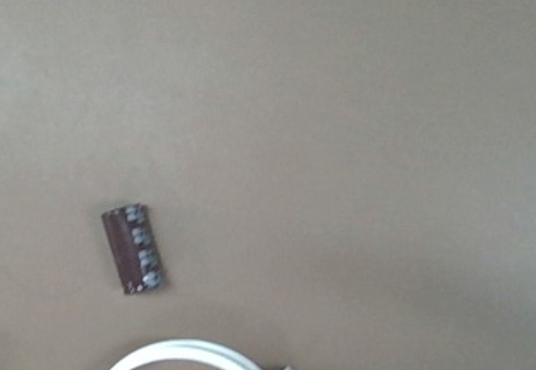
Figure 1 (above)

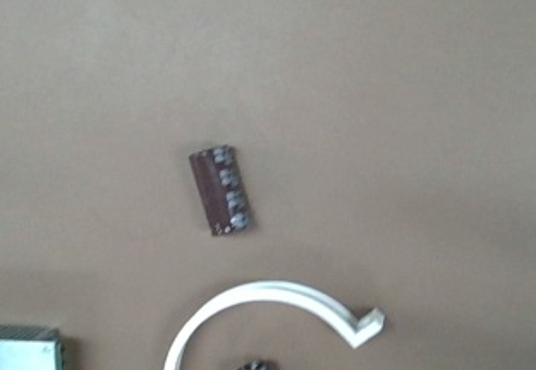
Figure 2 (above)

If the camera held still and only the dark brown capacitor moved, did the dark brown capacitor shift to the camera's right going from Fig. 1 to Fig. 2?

yes

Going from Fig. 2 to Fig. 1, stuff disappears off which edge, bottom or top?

bottom

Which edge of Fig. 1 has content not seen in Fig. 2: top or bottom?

top

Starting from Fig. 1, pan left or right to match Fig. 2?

left

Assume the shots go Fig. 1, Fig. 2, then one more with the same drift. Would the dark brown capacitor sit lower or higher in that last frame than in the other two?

higher

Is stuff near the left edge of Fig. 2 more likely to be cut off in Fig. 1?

yes

